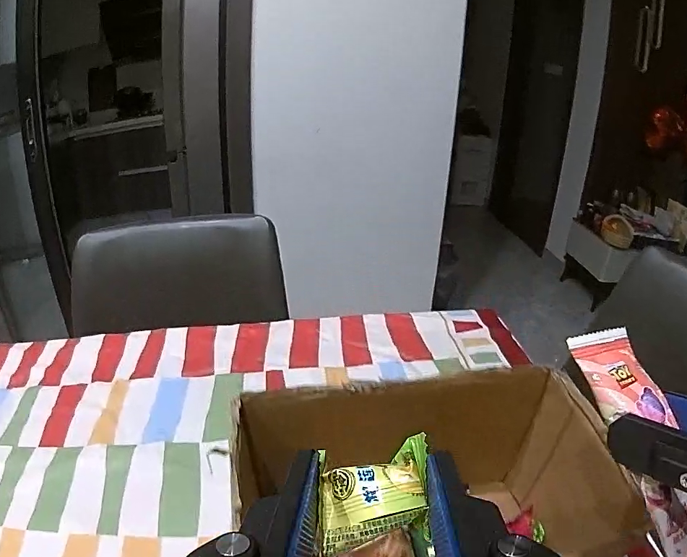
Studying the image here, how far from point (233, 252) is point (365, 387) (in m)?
0.478

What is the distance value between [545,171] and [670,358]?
2351mm

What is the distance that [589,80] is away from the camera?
204.1cm

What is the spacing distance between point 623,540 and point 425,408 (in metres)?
0.160

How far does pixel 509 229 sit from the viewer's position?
3153 millimetres

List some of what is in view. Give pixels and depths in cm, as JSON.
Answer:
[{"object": "open cardboard box", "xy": [566, 459], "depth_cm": 27.6}, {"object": "green snack packet", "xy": [371, 496], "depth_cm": 10.8}]

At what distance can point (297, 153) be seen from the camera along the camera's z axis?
4.112 ft

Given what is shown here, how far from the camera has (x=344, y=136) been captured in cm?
124.4

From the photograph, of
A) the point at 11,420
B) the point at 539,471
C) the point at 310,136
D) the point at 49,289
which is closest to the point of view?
the point at 539,471

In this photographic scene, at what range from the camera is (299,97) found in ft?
3.857

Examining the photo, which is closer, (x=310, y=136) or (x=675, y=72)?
(x=310, y=136)

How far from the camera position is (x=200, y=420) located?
44.2 cm

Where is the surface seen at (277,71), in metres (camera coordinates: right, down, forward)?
(-0.188, -0.581, 1.132)

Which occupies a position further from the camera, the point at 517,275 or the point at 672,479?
the point at 517,275

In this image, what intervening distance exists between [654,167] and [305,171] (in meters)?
2.113

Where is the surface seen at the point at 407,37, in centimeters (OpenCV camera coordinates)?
(16.5, -69.3, 112.4)

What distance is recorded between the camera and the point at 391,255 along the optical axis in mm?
1448

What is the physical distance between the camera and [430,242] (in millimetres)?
1441
